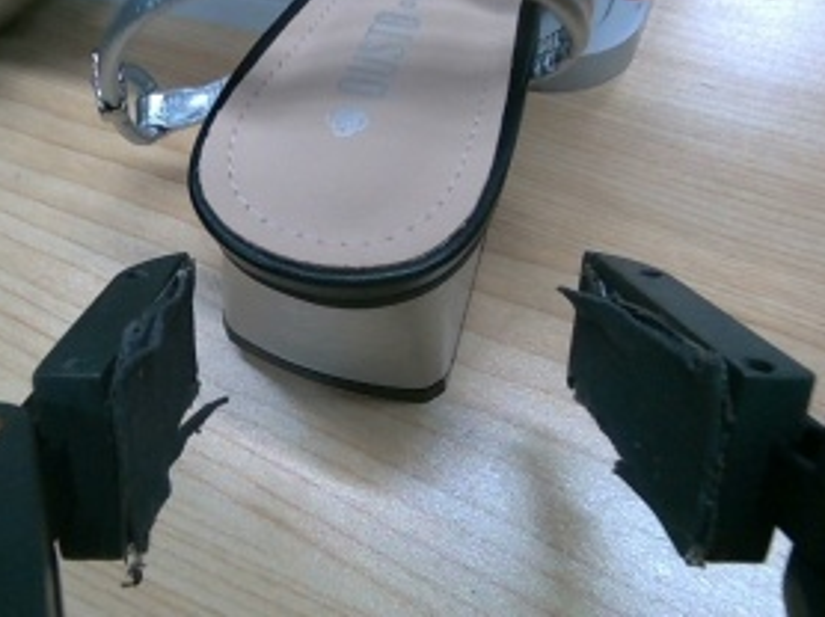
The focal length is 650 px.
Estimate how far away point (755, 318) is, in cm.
13.6
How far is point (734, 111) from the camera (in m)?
0.168
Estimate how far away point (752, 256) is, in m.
0.144
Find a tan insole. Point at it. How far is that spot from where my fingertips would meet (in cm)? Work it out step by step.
Where the fingertips would meet: pixel (378, 297), depth ≈ 11.2 cm
Tan insole: pixel (354, 134), depth ≈ 12.3 cm
Ahead = object depth − fingertip depth = 12.3 − 11.2 = 1.1 cm
Right of the fingertips ≈ -0.4 cm
Down from the fingertips ≈ -3.0 cm
Total distance = √(ahead² + right² + down²) = √(1.1² + (-0.4)² + (-3.0)²) = 3.2 cm
